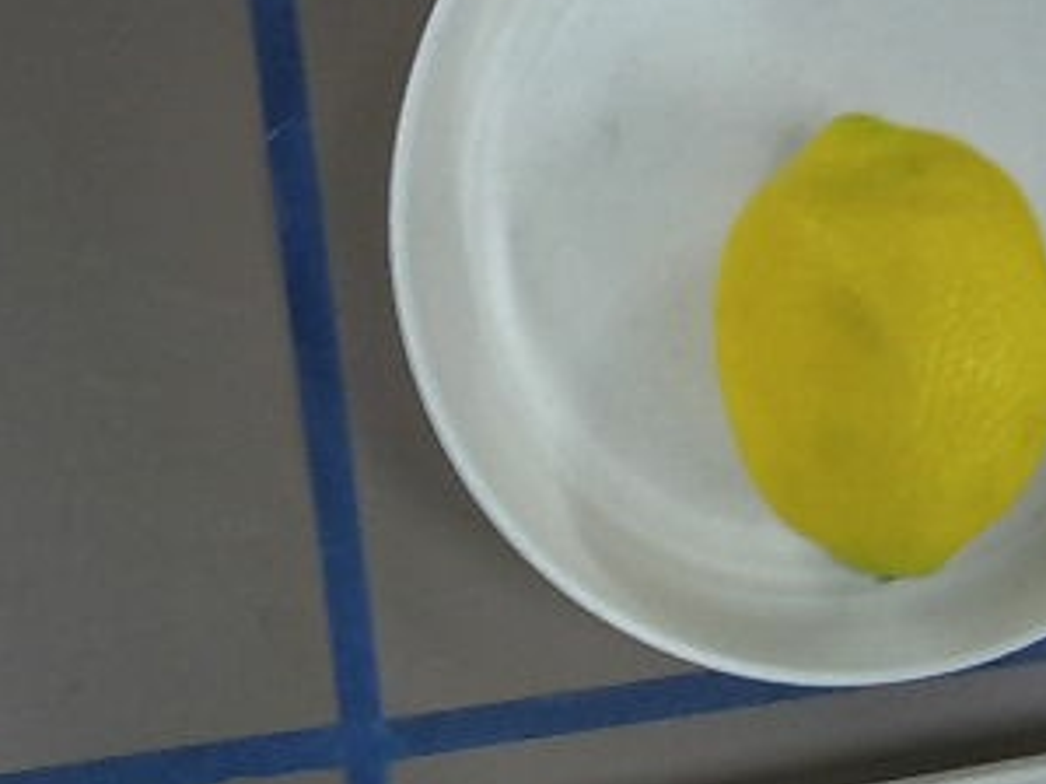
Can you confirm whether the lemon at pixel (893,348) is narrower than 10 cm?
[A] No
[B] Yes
[B] Yes
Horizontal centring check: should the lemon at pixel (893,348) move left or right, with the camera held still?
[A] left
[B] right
[A] left
